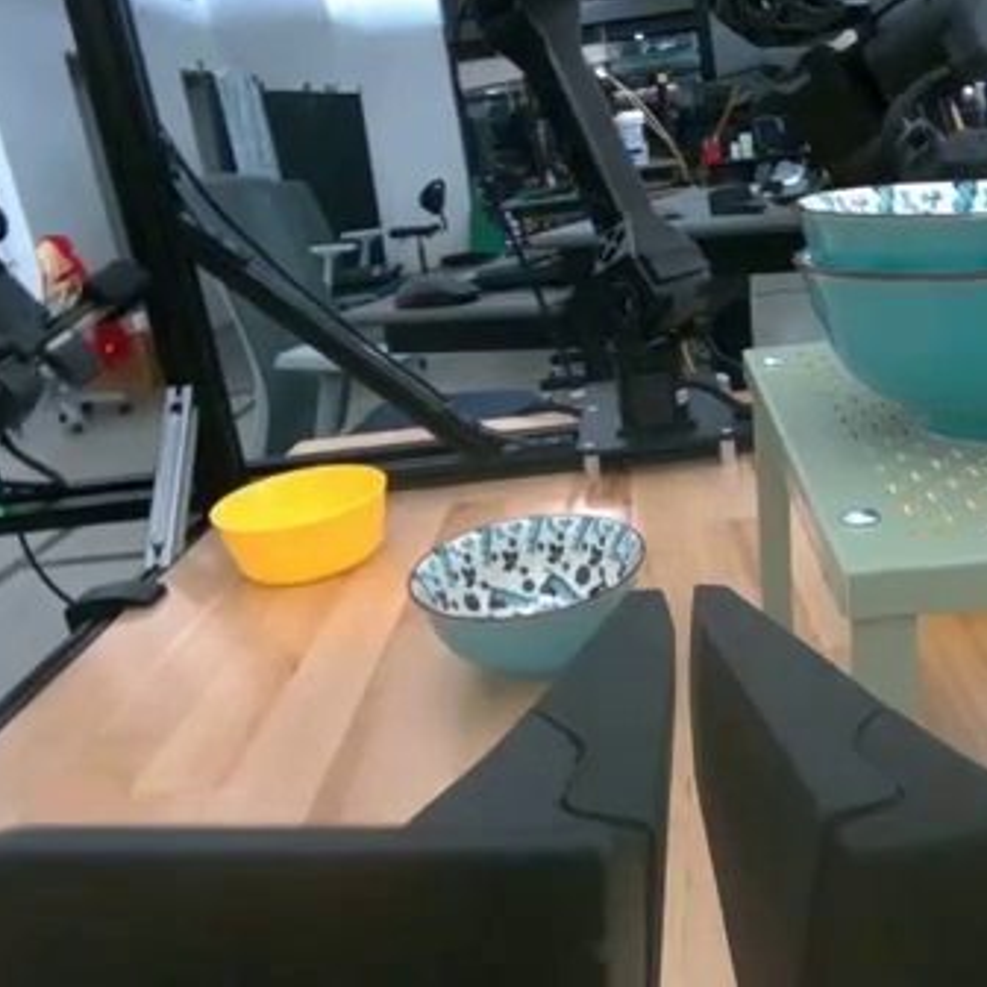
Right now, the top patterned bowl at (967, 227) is 16.5 cm from the gripper tips.
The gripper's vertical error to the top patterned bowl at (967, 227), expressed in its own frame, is 2.8 cm up.
